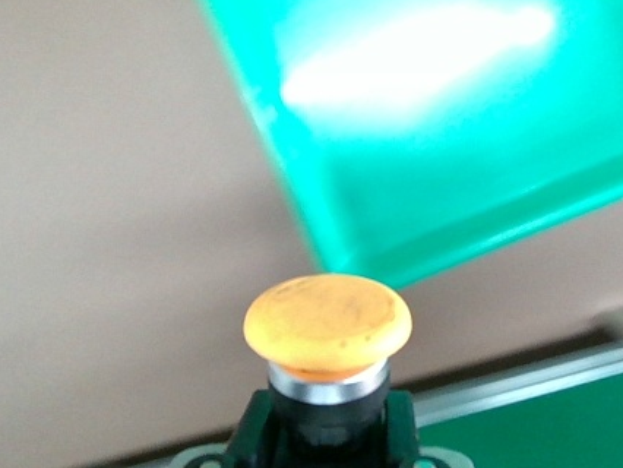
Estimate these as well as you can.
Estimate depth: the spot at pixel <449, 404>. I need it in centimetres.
30.6
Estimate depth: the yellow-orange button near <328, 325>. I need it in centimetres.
13.6
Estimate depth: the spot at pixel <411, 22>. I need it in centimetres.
32.5
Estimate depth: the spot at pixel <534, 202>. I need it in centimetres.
32.8
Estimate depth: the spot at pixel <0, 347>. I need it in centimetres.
39.7
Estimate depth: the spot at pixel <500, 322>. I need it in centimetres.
35.5
